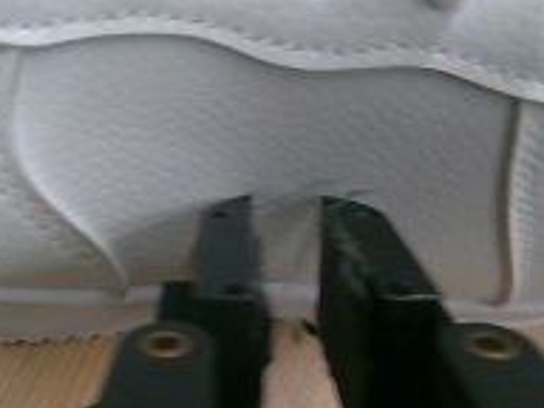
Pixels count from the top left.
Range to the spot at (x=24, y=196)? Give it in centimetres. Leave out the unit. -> 9.4
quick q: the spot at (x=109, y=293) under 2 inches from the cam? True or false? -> false
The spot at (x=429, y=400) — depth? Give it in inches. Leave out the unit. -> 3.0
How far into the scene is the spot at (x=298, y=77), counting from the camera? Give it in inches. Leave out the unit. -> 3.8
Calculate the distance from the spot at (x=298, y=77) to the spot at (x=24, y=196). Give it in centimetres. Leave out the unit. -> 4.6
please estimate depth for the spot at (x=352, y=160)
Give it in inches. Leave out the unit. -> 3.6
